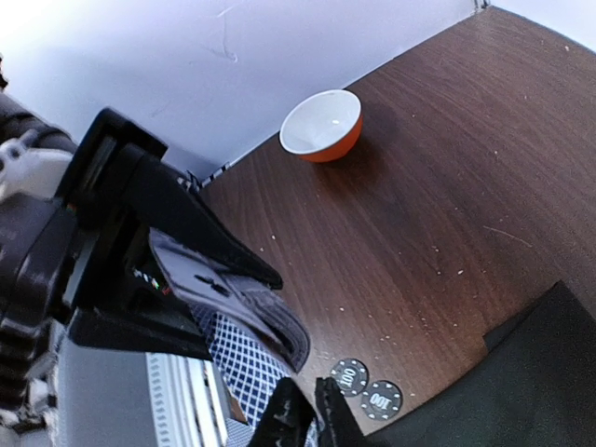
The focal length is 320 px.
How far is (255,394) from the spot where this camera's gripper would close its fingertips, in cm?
2.1

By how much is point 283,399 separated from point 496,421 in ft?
0.75

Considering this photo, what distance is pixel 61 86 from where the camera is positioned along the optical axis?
1.293 feet

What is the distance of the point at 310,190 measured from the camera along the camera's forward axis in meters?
0.42

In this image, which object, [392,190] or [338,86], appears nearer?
[392,190]

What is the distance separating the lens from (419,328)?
27.0cm

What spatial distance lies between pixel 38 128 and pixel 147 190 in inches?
2.98

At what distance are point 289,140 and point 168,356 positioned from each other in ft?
1.15

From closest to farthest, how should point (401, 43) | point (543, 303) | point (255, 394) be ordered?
point (255, 394)
point (543, 303)
point (401, 43)

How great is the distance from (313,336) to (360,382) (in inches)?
2.85

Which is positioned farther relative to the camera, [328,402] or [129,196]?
[129,196]

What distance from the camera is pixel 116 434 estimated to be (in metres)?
0.36

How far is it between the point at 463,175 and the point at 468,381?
218mm

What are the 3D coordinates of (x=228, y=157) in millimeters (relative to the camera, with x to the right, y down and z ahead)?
(-147, -127, 612)

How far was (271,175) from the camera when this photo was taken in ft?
1.57

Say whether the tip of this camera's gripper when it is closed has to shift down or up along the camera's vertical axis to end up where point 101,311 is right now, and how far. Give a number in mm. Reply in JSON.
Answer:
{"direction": "up", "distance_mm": 19}

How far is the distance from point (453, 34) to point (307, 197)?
0.40m

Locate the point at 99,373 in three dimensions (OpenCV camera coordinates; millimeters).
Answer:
(-371, 278, 449)

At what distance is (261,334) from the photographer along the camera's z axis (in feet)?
0.31

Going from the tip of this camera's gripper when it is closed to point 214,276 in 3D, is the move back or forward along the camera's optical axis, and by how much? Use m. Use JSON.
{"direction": "forward", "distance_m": 0.020}

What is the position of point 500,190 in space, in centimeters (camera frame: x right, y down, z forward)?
(21.2, -3.3, 29.2)

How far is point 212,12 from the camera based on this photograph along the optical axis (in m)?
0.41

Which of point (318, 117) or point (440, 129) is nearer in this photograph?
point (440, 129)

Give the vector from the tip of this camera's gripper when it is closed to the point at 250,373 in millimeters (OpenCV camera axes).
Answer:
(-20, 1, 14)

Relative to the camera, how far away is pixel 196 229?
114mm

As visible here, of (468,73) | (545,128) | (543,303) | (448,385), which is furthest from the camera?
(468,73)

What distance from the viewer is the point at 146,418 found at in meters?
0.35
